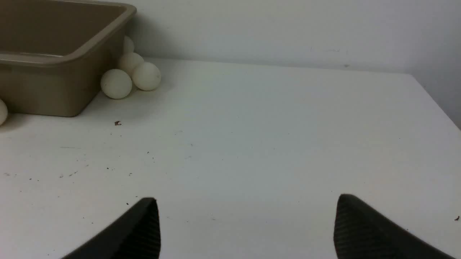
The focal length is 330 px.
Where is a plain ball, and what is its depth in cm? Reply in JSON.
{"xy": [116, 80], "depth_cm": 45.0}
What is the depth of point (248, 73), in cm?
56.8
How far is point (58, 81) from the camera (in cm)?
37.4
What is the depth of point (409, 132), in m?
0.44
